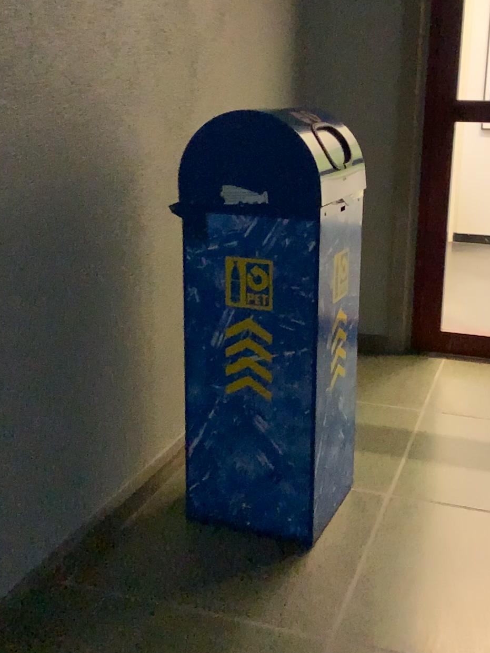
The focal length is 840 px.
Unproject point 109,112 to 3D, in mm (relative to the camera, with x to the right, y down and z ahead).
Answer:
(-336, -530, 2058)

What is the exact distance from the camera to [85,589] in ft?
6.54

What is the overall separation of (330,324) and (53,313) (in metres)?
0.72

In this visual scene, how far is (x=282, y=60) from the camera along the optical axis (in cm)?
335

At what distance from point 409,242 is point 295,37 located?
100cm

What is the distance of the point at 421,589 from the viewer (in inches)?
78.2

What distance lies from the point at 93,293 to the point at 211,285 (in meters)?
0.29

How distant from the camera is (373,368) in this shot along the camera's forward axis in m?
3.49

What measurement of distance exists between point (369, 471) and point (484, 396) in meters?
0.81

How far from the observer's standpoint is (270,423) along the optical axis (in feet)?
6.92

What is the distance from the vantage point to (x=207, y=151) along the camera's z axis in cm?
199

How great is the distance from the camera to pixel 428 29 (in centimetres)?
332

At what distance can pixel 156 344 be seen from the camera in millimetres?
2386

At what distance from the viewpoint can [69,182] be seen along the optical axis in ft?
6.32

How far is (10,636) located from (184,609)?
1.21 feet

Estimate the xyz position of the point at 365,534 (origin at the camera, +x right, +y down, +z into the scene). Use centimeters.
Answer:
(32, 54, 223)

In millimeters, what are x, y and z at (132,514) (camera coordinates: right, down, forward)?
(-299, 503, 2306)
